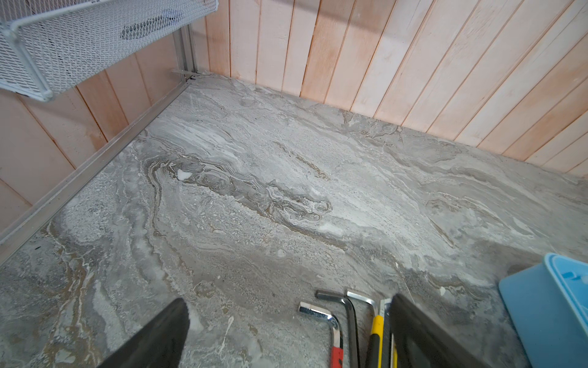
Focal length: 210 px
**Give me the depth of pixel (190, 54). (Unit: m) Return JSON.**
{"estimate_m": 0.505}

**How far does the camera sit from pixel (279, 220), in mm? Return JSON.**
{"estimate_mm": 291}

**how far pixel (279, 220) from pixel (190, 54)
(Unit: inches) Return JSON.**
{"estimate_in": 18.5}

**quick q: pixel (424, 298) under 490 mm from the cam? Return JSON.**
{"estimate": true}

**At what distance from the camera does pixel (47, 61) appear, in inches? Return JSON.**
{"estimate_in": 6.0}

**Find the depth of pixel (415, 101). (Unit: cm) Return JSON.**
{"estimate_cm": 50.5}

